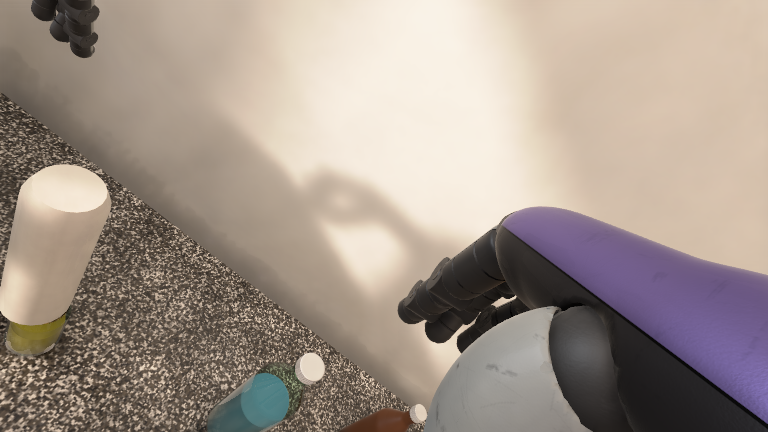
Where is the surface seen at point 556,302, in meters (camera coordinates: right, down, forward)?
(0.059, 0.030, 0.137)

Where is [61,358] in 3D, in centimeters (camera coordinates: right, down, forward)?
(-52.5, 23.2, 65.1)

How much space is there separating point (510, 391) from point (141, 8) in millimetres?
932

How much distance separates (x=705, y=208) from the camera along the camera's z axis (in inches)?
27.07

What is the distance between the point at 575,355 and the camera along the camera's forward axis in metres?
0.111

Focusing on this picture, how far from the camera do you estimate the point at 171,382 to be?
731 millimetres

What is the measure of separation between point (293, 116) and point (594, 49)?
0.539 metres

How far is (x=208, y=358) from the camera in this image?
79.6 cm

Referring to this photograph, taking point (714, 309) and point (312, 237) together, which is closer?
point (714, 309)

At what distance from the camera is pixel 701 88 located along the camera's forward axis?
600 millimetres

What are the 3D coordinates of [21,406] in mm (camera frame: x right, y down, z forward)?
(-534, 281, 590)

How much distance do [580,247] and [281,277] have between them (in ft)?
3.233

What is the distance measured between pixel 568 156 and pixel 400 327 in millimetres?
586

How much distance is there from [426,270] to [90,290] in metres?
0.661

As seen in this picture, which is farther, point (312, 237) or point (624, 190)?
point (312, 237)

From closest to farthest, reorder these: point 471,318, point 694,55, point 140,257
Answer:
1. point 471,318
2. point 694,55
3. point 140,257

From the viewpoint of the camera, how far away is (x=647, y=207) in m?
0.712

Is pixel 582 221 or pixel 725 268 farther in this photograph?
pixel 582 221

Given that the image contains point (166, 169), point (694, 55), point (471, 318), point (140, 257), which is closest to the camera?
point (471, 318)

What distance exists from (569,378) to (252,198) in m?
0.906

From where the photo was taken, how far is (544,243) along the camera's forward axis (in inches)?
6.18

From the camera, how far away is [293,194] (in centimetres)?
90.0

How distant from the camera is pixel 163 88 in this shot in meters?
0.844
